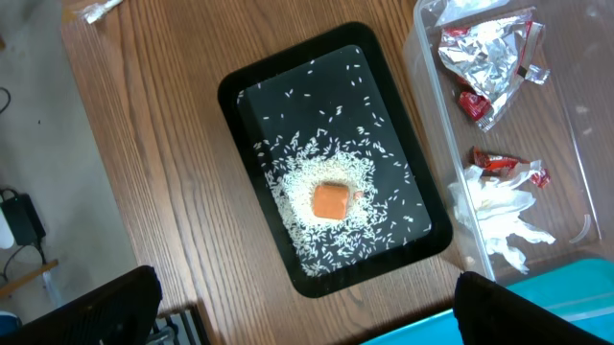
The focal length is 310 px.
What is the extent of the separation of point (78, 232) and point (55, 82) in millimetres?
620

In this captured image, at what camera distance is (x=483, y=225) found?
32.4 centimetres

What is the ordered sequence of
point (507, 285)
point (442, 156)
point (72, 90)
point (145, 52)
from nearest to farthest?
1. point (442, 156)
2. point (507, 285)
3. point (145, 52)
4. point (72, 90)

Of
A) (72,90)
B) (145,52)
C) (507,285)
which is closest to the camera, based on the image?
(507,285)

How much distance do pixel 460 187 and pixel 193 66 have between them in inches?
13.25

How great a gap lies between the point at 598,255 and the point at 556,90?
0.199 m

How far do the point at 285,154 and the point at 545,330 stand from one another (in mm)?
334

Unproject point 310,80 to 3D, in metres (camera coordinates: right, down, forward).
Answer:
(0.003, -0.112, 0.377)

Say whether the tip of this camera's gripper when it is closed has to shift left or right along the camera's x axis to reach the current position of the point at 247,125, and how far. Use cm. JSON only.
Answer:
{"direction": "left", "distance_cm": 7.3}

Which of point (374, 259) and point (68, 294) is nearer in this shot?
point (374, 259)

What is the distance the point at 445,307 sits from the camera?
14.87 inches

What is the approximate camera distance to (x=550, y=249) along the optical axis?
363 mm

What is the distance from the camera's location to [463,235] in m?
0.353

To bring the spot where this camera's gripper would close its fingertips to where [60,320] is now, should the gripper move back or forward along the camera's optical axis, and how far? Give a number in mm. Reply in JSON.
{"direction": "back", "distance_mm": 34}

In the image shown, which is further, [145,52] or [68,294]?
[68,294]

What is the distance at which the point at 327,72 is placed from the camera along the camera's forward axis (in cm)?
37.5

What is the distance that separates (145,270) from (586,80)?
0.471m

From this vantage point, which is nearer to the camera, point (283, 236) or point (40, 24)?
point (283, 236)

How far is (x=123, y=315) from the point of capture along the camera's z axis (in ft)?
0.254

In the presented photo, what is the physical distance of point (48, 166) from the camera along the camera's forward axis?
4.199 ft

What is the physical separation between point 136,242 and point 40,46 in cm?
136.0

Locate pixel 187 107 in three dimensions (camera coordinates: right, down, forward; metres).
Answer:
(-0.152, -0.083, 0.393)

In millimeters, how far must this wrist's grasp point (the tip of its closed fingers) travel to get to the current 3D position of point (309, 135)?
295

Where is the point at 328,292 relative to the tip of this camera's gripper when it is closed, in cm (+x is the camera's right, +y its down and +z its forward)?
(2.6, 11.2, 28.4)

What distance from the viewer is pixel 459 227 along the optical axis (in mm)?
359

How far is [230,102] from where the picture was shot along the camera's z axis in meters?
0.382

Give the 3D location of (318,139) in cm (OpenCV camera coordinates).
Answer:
(1.3, -4.1, 37.8)
